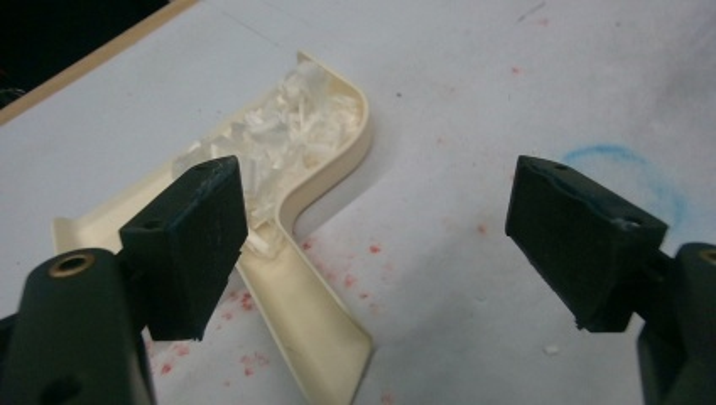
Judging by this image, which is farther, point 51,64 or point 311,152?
point 51,64

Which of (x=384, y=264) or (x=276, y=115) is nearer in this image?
(x=384, y=264)

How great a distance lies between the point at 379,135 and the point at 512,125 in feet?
0.220

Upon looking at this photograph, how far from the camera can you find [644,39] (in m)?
0.186

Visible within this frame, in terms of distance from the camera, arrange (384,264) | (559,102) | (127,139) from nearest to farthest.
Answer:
(384,264) → (559,102) → (127,139)

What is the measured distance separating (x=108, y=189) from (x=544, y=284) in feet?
0.839

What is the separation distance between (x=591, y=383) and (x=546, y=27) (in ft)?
0.616

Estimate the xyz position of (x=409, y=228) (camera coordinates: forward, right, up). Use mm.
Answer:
(162, 23, -11)

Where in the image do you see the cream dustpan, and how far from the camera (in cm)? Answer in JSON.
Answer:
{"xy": [311, 161], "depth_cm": 17.4}

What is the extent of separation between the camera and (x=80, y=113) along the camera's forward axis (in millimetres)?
302

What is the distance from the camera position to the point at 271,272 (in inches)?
6.59

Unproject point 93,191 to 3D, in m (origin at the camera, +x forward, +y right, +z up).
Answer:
(0.240, -0.174, 0.008)

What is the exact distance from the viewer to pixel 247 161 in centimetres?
17.3

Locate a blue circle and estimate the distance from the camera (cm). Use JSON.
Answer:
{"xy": [627, 174], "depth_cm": 14.9}

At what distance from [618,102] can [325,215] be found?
148 mm

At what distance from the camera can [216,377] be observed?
0.147m

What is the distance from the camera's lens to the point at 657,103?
6.41 inches

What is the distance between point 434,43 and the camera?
0.230m

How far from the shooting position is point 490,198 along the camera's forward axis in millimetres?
160
